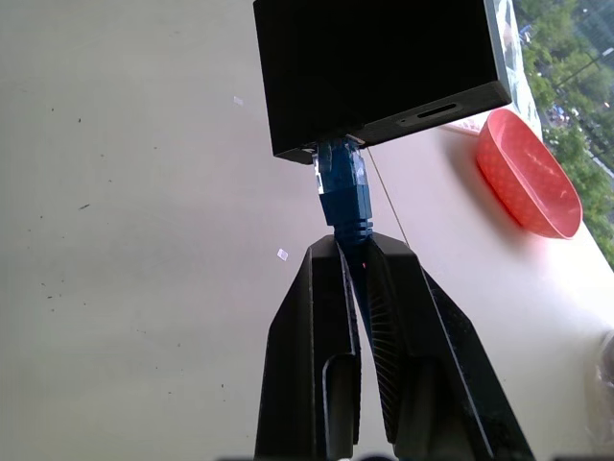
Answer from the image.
Q: Determine whether the small black box at (380, 67) or the spot at (525, 202) is closer to the camera.
A: small black box at (380, 67)
Q: What's the distance to the spot at (530, 157) from the camera position (inches)? A rough figure will do.
A: 19
Q: What depth would a depth sensor at the camera report for the spot at (486, 171) (inches)? A rough figure will do.
A: 17
Q: Please report the distance between the lens and the spot at (295, 149). [inches] A rough figure will do.
A: 4
Q: Roughly how far is the spot at (525, 202) from the spot at (174, 203) in the actual scene (inches)? A rough figure will do.
A: 15
